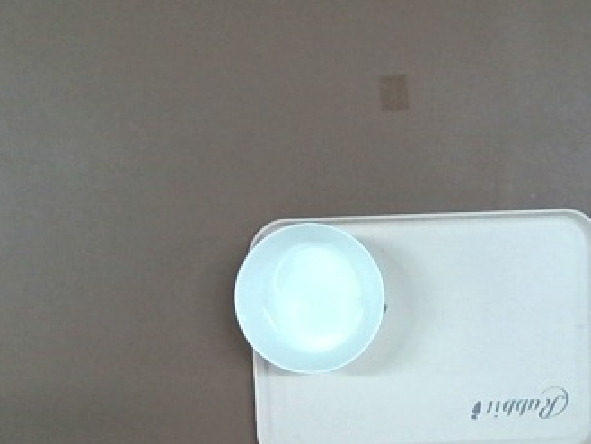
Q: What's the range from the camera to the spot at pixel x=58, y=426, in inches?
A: Around 24.0 inches.
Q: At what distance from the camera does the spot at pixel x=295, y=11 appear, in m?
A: The spot at pixel x=295, y=11 sits about 0.619 meters away.
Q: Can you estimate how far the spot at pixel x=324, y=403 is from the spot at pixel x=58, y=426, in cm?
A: approx 23.5 centimeters
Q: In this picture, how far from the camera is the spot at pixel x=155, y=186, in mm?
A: The camera is 619 millimeters from the spot at pixel x=155, y=186.
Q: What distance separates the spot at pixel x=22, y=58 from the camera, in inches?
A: About 25.0 inches from the camera.
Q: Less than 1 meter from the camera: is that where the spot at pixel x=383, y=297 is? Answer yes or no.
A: Yes
